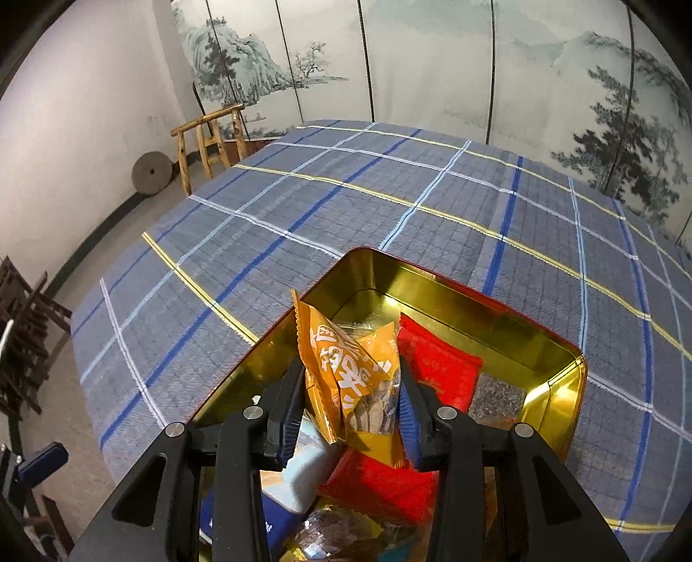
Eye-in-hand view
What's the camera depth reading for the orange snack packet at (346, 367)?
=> 9.6 centimetres
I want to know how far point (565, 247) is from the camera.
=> 22.4 centimetres
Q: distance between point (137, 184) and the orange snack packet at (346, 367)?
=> 305.6 centimetres
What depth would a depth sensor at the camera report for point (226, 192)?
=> 37.8 centimetres
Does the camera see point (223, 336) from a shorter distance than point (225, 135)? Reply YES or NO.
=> YES
